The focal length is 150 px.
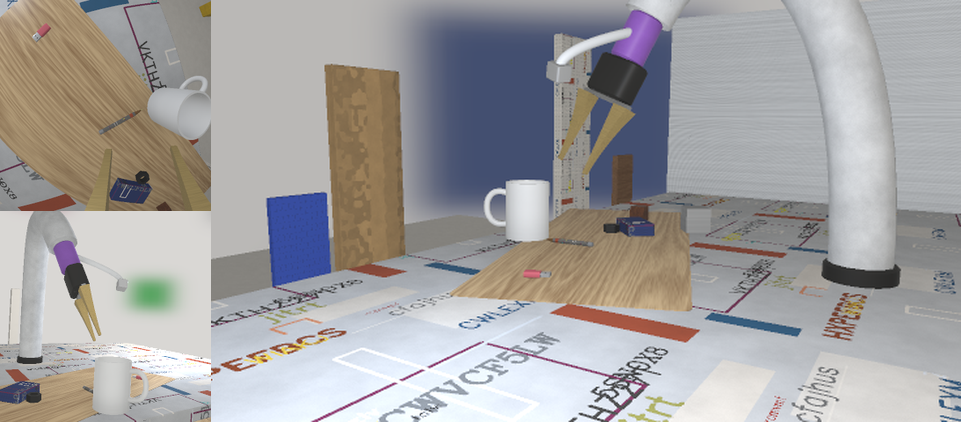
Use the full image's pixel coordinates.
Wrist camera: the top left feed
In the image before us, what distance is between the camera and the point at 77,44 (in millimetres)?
230

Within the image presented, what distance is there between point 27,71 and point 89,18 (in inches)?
5.39

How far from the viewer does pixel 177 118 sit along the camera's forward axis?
0.568 ft

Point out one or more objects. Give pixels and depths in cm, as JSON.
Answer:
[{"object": "pencil", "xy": [119, 122], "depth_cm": 25.4}, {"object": "nut", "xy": [143, 179], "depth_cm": 28.5}, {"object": "plug", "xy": [41, 32], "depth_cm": 21.0}, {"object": "mug", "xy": [190, 112], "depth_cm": 23.4}, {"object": "box", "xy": [130, 191], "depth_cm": 26.5}]

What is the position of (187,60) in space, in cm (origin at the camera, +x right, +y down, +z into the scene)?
(80.1, -45.0, 126.6)

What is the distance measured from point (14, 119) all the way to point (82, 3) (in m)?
0.23

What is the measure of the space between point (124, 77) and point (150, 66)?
0.05m

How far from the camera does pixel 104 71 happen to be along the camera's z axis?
244 millimetres

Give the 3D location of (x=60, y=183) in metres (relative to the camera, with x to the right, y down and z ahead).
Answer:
(-0.095, 0.153, 0.263)

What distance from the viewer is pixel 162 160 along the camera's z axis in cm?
29.0

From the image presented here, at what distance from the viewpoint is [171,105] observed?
190 mm

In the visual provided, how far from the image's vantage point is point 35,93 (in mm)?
232

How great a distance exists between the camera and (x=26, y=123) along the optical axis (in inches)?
9.32

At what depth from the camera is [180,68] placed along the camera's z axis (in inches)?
10.43

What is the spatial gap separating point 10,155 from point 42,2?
28.2 cm
